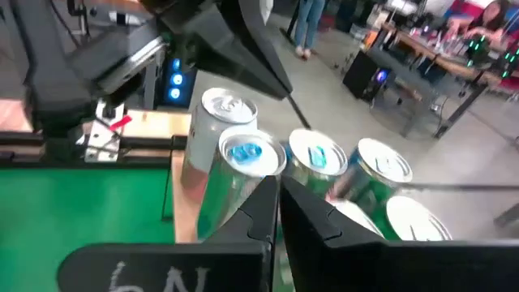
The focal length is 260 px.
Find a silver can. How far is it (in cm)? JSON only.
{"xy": [318, 161], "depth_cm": 20.7}
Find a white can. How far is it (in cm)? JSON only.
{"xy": [224, 110], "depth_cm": 23.9}
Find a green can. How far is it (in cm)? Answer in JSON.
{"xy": [406, 221], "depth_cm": 19.8}
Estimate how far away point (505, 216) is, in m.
2.128
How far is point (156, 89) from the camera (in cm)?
182.0
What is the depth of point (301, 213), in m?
0.073
